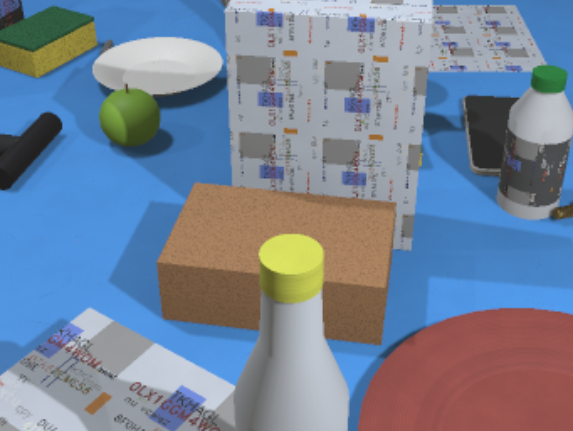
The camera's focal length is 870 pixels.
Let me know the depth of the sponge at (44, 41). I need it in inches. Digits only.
40.9

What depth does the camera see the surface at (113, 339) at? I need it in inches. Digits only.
25.3

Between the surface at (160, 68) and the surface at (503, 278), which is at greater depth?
surface at (160, 68)

